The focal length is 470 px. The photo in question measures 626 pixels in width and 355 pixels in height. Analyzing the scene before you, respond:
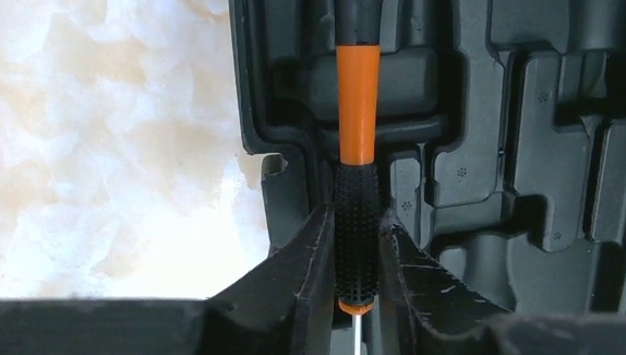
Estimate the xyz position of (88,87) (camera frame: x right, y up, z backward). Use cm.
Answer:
(-7.2, 2.9, -15.8)

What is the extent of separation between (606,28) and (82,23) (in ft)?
0.555

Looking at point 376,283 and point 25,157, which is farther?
point 25,157

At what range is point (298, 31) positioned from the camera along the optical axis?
0.433ft

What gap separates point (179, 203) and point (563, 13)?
0.150 m

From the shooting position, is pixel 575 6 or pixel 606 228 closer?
pixel 575 6

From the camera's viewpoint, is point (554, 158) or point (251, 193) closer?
point (554, 158)

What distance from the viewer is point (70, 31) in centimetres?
15.0

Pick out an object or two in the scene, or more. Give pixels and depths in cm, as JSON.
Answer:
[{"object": "screwdriver", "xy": [358, 105], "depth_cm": 12.2}]

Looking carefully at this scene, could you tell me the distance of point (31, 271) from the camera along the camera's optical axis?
0.184m

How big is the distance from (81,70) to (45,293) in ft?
0.290

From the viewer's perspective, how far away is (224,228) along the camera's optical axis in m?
0.184

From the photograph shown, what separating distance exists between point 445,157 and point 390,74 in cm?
3.3

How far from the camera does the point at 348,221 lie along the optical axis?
0.433 feet

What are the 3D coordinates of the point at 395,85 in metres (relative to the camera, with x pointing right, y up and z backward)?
(0.027, 0.030, -0.152)

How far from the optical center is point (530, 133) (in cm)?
15.2

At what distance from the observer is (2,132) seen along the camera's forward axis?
16.1cm

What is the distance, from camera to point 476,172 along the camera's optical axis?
0.156 meters
